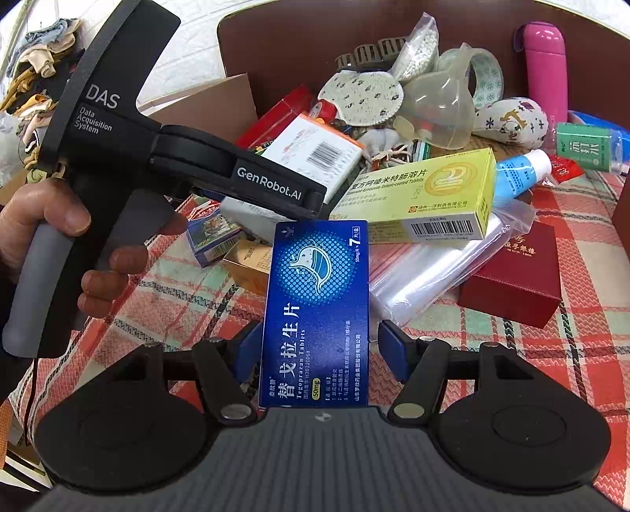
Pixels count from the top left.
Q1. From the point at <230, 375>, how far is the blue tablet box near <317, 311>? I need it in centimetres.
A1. I get 6.1 cm.

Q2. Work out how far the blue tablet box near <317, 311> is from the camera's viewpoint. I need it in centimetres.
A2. Around 12.8 cm.

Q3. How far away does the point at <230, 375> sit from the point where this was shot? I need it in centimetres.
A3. Approximately 7.1 cm.

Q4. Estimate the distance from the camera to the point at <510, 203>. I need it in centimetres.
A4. Roughly 16.4 cm from the viewpoint.

